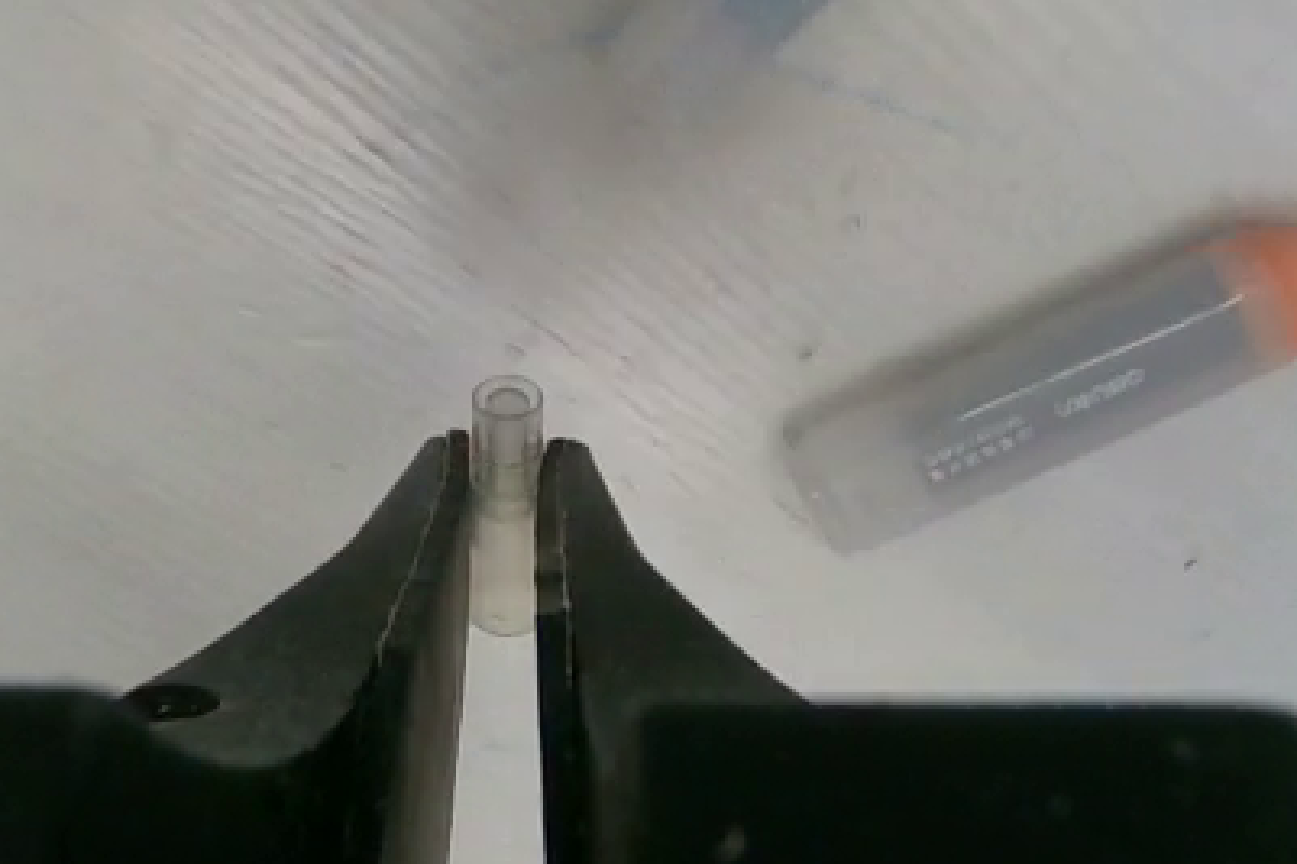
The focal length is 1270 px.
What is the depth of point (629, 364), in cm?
21.1
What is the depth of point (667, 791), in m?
0.033
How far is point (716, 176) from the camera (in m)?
0.198
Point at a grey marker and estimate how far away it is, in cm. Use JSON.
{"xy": [1081, 376], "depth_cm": 20.0}
